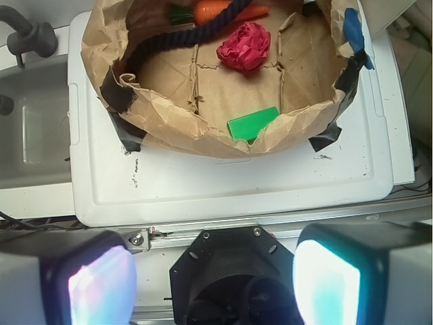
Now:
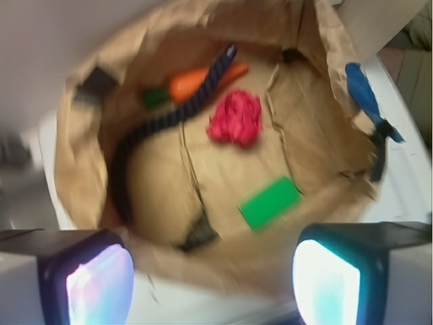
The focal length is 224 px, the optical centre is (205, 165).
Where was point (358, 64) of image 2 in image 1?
[357, 11]
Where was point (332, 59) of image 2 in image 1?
[336, 1]
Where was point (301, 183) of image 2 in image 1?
hidden
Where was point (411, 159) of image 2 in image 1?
[390, 130]
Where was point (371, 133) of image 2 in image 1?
[348, 57]
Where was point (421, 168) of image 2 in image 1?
[398, 141]
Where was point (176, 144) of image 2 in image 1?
[188, 59]
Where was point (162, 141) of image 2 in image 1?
[176, 54]
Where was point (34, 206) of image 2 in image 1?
[49, 87]
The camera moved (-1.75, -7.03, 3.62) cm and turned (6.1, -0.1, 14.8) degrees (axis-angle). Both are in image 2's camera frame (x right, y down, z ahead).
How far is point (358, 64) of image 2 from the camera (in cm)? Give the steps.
Same point in image 1: (357, 11)
Lens distortion: too large to triangulate
Depth: about 15.6 cm
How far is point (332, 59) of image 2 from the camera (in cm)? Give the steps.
Same point in image 1: (336, 1)
Lens distortion: too large to triangulate
Depth: about 16.0 cm
